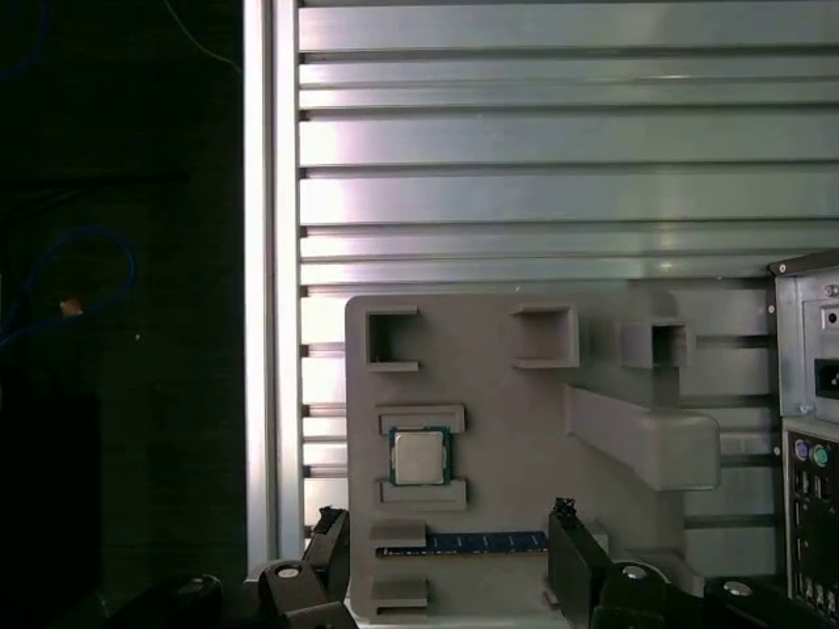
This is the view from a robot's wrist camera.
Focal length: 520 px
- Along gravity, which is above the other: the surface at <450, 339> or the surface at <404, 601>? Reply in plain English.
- It's the surface at <404, 601>.
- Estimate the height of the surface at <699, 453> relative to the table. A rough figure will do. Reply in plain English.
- It's 143 mm up.
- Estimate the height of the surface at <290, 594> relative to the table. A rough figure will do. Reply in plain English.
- Its height is 248 mm.
